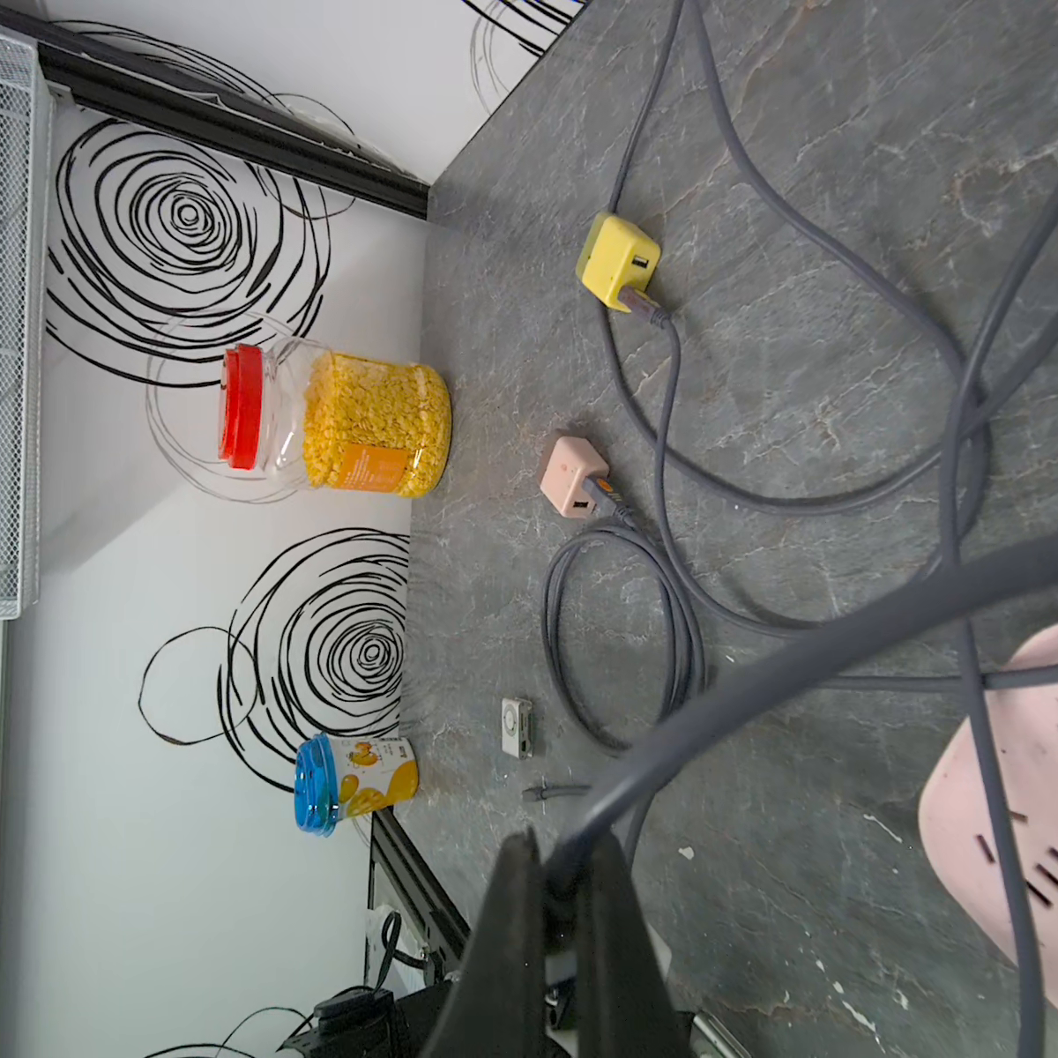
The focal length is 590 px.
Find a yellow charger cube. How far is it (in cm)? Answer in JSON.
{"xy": [621, 255], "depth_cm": 35.0}
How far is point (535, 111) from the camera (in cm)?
49.4
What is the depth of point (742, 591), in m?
0.296
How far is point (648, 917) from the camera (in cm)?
34.2
